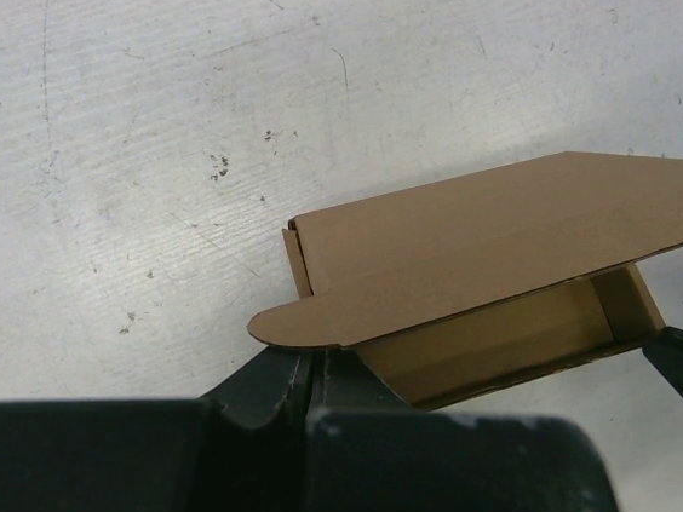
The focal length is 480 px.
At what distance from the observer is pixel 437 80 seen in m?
0.224

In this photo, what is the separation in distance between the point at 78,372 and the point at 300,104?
15.2 cm

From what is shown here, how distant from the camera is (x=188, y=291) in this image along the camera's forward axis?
207 mm

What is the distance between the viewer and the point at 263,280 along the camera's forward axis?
0.692 feet

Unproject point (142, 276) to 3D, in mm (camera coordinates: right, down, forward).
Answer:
(-86, 9, 204)

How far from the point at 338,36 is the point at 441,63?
5.0cm

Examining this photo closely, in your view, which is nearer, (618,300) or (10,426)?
(10,426)

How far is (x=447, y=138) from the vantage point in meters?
0.223

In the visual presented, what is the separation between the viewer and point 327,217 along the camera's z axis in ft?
0.641

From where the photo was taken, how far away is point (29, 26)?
20.2cm

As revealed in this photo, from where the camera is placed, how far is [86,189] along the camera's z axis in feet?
0.665

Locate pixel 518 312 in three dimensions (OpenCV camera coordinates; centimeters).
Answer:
(7.6, 2.4, 20.4)

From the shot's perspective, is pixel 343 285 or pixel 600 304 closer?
pixel 343 285

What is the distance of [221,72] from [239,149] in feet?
0.117

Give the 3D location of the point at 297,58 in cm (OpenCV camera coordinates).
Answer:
(-2.0, -8.9, 21.6)

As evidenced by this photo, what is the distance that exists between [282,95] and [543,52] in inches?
5.02

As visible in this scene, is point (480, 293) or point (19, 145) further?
point (19, 145)

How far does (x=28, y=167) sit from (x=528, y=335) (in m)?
0.225

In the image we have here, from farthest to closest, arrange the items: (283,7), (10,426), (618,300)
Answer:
(283,7) → (618,300) → (10,426)

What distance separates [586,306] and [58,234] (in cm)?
22.9

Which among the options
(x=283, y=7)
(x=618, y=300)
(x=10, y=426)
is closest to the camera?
(x=10, y=426)

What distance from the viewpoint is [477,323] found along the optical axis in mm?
201

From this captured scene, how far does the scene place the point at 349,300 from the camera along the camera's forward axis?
0.372ft
